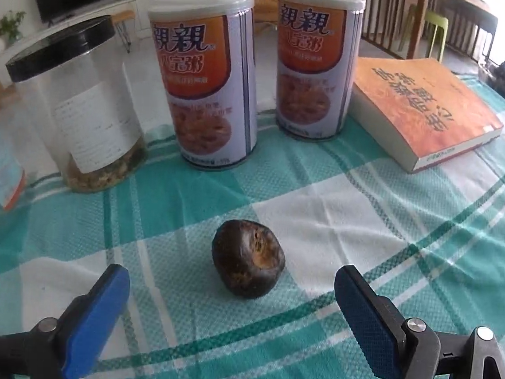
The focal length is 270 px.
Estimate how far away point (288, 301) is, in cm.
13.5
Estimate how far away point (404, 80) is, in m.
0.234
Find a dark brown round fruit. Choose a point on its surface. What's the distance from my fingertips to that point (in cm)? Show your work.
Where the fingertips would meet: at (231, 263), depth ≈ 13.1 cm
Dark brown round fruit: at (248, 255), depth ≈ 12.5 cm
Ahead = object depth − fingertip depth = 12.5 − 13.1 = -0.6 cm
Right of the fingertips ≈ 0.8 cm
Down from the fingertips ≈ -0.5 cm
Total distance = √(ahead² + right² + down²) = √((-0.6)² + 0.8² + (-0.5)²) = 1.1 cm
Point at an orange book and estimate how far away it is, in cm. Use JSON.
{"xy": [420, 113], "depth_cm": 19.9}
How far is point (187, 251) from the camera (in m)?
0.158
